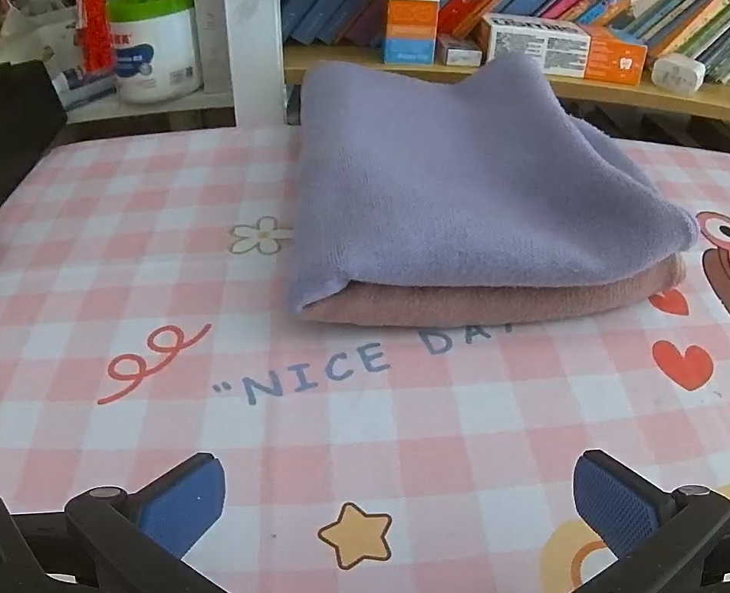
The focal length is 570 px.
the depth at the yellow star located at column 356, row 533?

Approximately 18.6 cm.

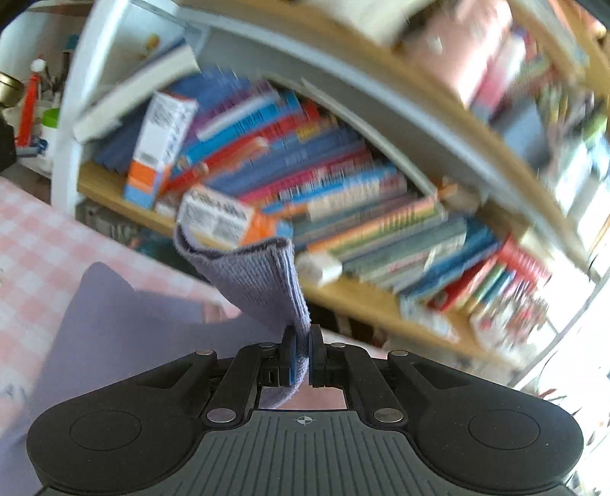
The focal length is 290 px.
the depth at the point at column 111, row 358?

Approximately 18.3 cm.

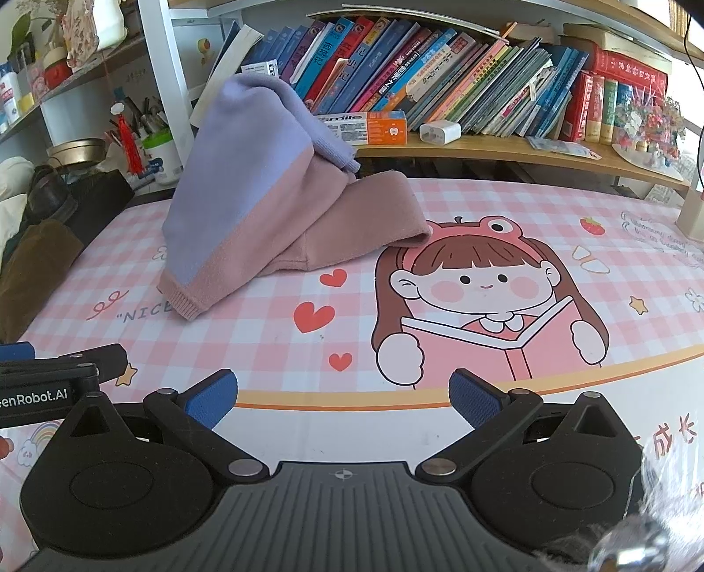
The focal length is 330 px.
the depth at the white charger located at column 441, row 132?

Approximately 41.5 cm.

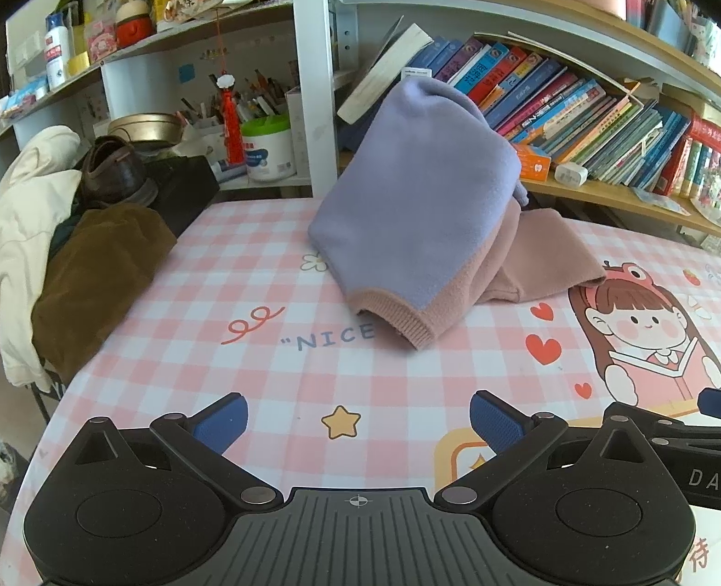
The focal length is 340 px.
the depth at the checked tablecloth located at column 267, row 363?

Approximately 25.5 cm.

